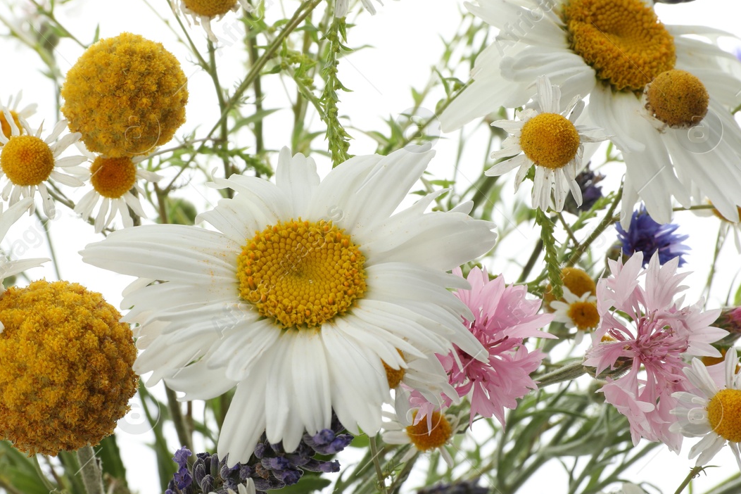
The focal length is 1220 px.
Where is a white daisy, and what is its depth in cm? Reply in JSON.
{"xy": [299, 293], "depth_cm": 20.6}
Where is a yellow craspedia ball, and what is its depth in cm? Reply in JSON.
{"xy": [52, 369], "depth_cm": 19.8}
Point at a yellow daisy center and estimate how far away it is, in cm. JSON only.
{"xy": [301, 272], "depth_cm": 20.9}
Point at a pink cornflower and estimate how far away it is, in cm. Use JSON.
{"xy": [649, 343], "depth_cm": 22.1}
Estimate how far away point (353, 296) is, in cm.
20.5
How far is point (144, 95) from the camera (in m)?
0.219
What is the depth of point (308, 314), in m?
0.204
